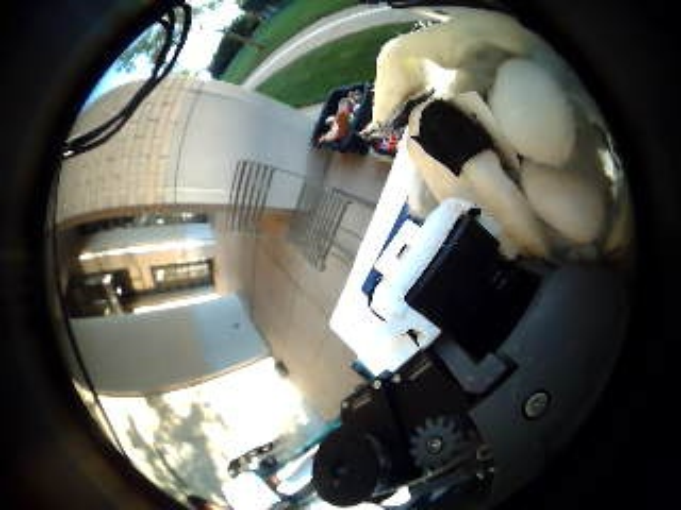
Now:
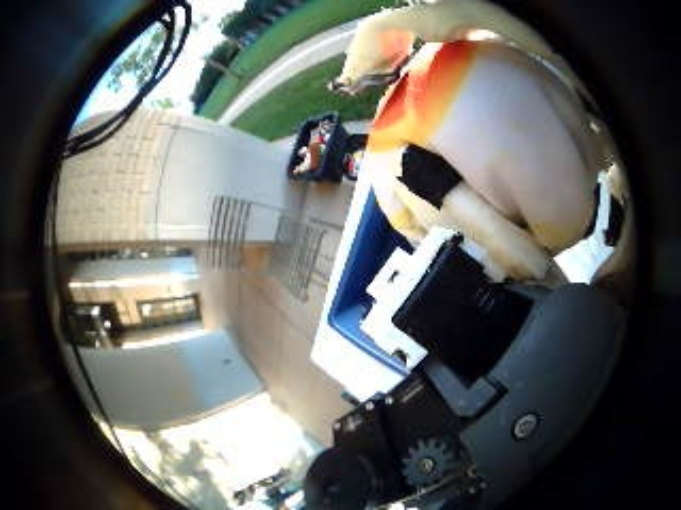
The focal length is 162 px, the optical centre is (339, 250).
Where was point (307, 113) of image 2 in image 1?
[335, 83]
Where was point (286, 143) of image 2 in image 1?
[312, 110]
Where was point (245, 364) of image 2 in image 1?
[254, 329]
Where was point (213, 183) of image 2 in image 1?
[235, 148]
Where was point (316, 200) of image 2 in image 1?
[340, 171]
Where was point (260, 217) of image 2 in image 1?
[282, 184]
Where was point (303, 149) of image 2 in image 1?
[330, 118]
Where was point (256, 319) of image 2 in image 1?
[269, 286]
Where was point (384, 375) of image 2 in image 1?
[402, 347]
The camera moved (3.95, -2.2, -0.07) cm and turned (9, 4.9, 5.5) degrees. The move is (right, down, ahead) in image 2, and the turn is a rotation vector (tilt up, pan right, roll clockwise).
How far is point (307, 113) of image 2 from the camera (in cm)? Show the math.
Same point in image 1: (335, 83)
Lens distortion: too large to triangulate
Depth ≈ 154.3 cm
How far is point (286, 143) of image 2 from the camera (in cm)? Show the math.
Same point in image 1: (312, 110)
Lens distortion: too large to triangulate
Depth ≈ 181.0 cm
